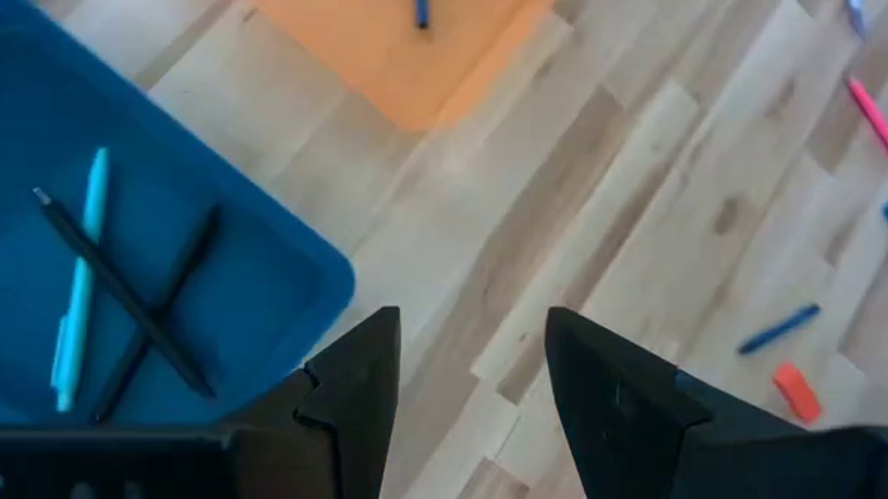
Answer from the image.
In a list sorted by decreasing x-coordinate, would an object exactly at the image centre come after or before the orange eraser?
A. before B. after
B.
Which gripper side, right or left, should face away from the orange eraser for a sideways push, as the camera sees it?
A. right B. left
B.
